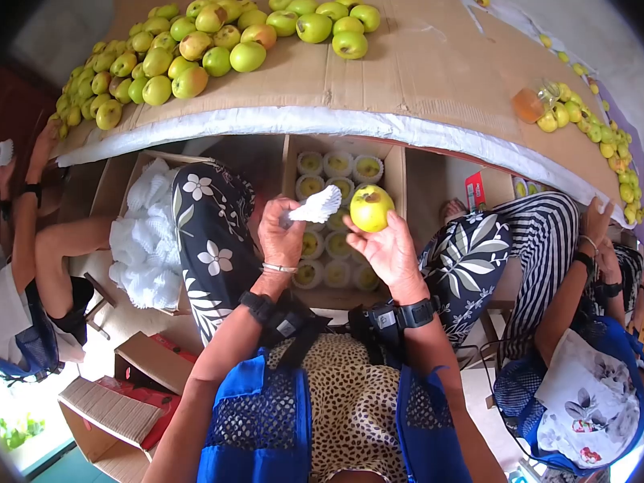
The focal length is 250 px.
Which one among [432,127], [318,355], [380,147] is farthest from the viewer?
[380,147]

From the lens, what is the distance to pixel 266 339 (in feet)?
1.098

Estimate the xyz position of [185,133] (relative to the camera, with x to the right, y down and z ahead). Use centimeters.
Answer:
(-24.5, -19.7, 36.5)

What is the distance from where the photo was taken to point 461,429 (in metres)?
0.197

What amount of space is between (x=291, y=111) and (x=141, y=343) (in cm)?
79.4

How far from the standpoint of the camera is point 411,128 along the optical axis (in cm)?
35.2

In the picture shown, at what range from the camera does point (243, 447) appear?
6.07 inches

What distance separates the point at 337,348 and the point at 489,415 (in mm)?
1011

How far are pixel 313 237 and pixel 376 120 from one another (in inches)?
13.75

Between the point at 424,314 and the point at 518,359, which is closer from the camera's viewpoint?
the point at 424,314

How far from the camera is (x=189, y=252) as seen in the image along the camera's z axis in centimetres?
31.0

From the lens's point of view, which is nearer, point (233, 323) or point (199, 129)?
point (233, 323)

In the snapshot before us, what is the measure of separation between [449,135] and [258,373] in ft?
1.467

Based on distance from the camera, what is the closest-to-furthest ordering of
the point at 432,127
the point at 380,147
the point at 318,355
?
the point at 318,355
the point at 432,127
the point at 380,147

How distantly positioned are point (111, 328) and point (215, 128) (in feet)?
3.266

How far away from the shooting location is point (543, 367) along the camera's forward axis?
298 mm

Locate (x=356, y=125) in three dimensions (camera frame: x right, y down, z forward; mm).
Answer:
(54, -184, 358)

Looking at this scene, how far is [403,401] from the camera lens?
0.200m

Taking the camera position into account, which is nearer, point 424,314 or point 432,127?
point 424,314

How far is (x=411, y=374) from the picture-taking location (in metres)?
0.249

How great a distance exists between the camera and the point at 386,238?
359 millimetres

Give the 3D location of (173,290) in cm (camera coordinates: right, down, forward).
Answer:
(-35.2, 11.4, 50.1)

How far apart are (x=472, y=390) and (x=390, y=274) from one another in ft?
2.892
